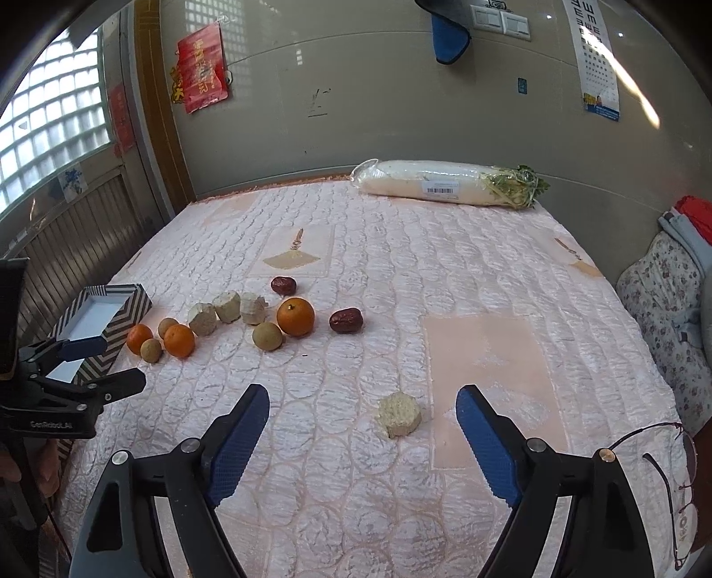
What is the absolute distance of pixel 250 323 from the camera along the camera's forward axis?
0.249 metres

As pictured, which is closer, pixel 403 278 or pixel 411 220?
pixel 403 278

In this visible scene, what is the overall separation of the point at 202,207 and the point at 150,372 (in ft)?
1.700

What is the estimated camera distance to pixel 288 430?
0.174 metres

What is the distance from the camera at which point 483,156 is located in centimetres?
61.2

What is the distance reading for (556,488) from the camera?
4.7 centimetres

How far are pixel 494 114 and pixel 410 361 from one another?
0.731 meters

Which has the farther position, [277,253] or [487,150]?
[487,150]

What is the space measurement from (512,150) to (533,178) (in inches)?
14.05

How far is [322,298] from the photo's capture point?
0.894 ft

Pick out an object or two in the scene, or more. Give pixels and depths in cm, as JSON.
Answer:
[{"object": "lone pale chunk", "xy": [398, 421], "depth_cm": 15.8}, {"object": "plastic-wrapped white radish", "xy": [450, 184], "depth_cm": 38.1}]

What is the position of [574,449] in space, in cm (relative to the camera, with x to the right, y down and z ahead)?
(15.0, 9.3, 12.8)

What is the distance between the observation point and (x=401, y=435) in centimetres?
16.4

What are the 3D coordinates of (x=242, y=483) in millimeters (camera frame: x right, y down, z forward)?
(-76, 111, 145)

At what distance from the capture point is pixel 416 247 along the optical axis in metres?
0.324

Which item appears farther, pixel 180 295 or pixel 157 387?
pixel 180 295

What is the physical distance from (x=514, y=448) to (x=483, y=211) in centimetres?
41.6

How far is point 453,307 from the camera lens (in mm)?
245
